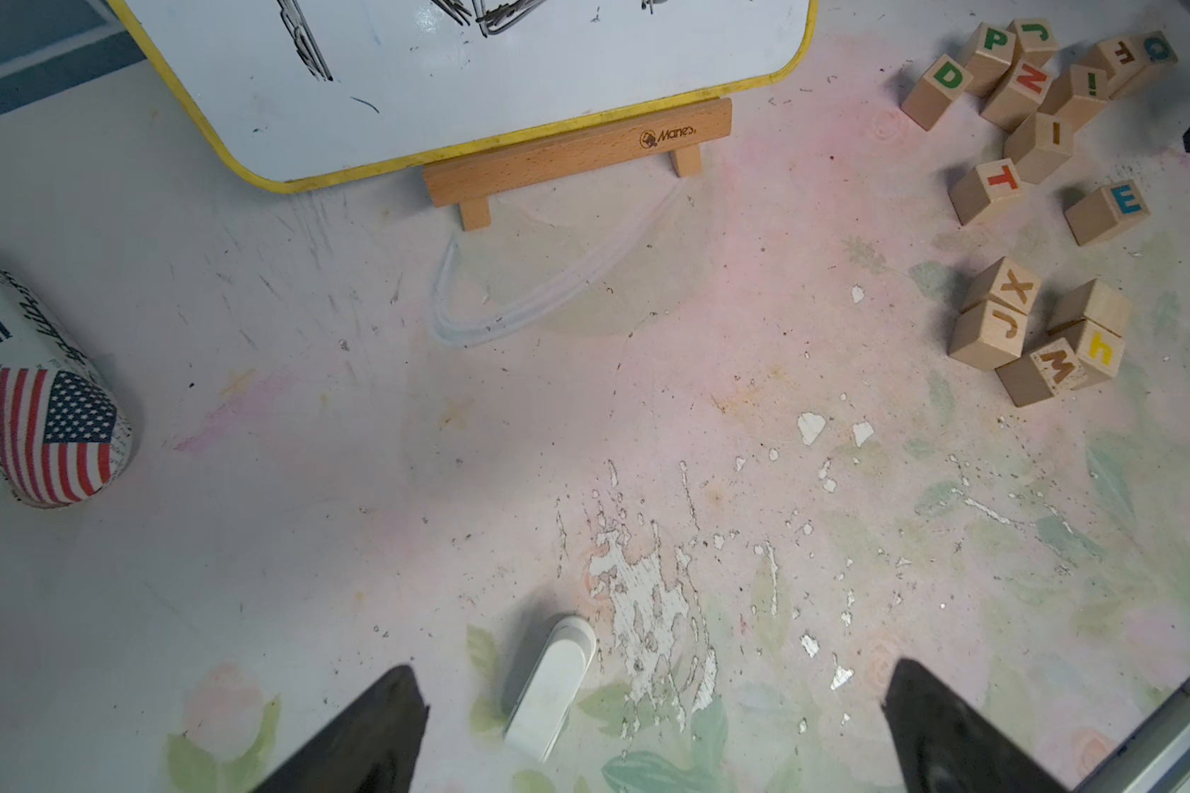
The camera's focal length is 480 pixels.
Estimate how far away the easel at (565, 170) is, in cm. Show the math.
Physical span: about 18.7 cm
Edges: (433, 200), (729, 133)
Span in pixels = sqrt((729 - 433)^2 + (200 - 133)^2) = 303 px
Distance = focal length * physical span / span in pixels = 480 * 18.7 / 303 = 29.6 cm
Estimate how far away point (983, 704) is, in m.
0.283
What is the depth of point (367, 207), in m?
0.324
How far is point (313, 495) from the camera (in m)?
0.283
